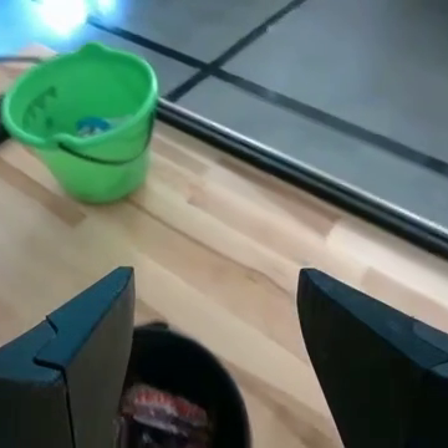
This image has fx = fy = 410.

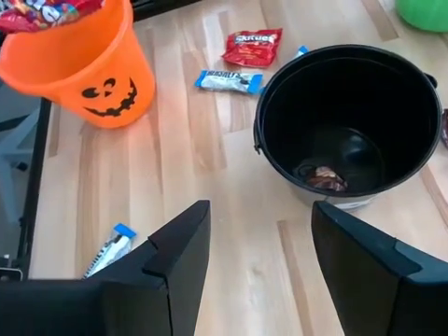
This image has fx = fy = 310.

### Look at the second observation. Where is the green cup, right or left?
right

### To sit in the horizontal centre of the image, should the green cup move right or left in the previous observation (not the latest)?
right

